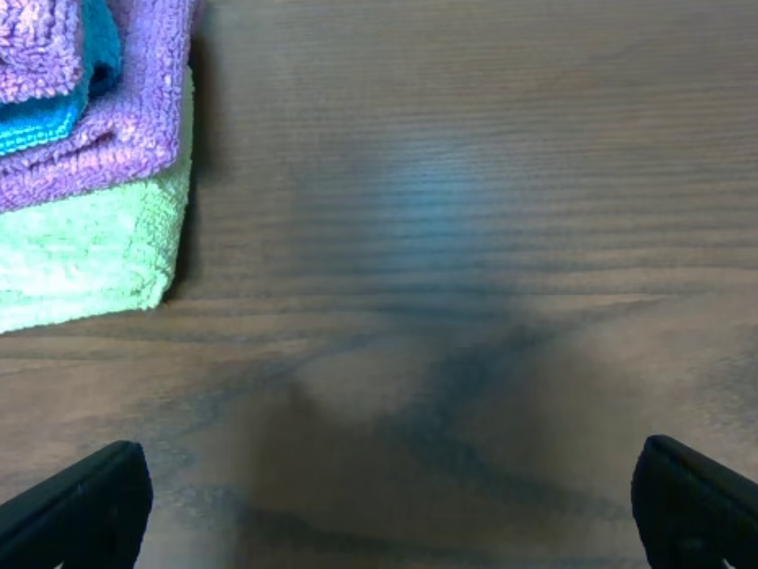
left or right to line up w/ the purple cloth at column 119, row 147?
left
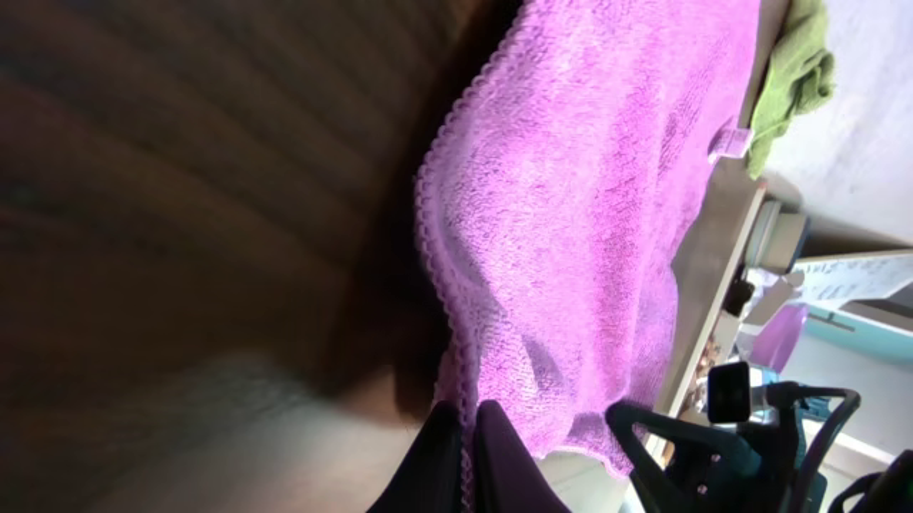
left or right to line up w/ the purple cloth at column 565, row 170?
right
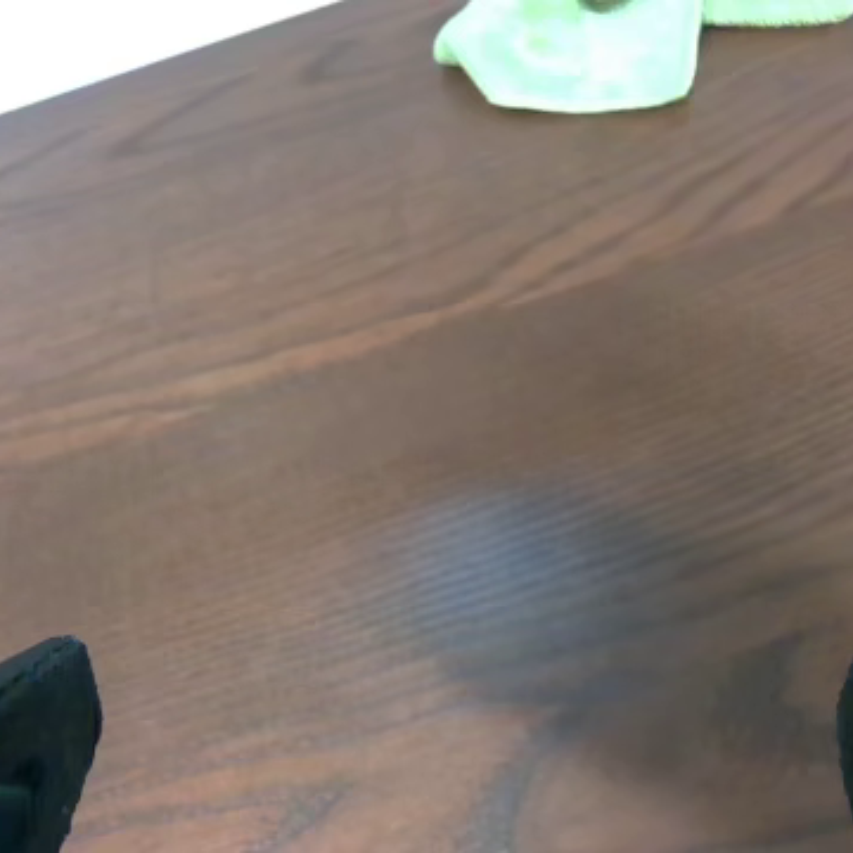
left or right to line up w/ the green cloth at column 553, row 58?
right
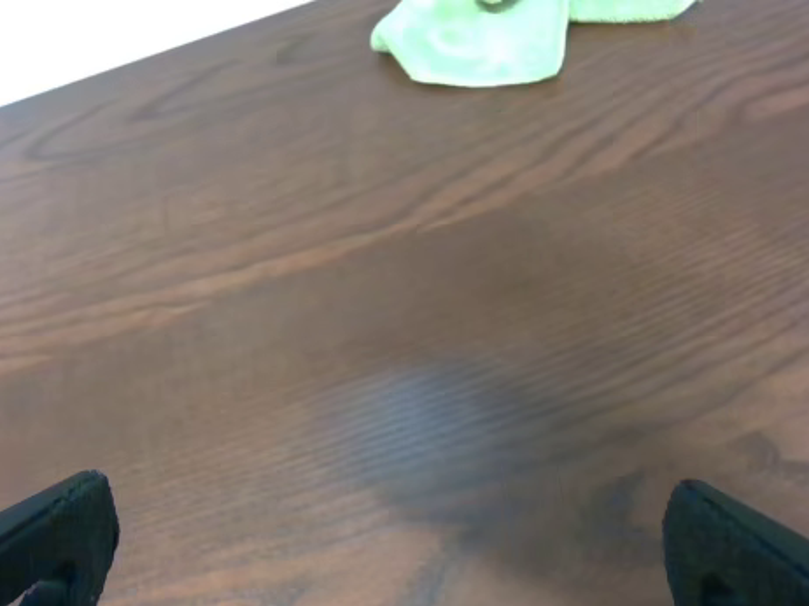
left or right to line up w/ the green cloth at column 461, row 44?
right
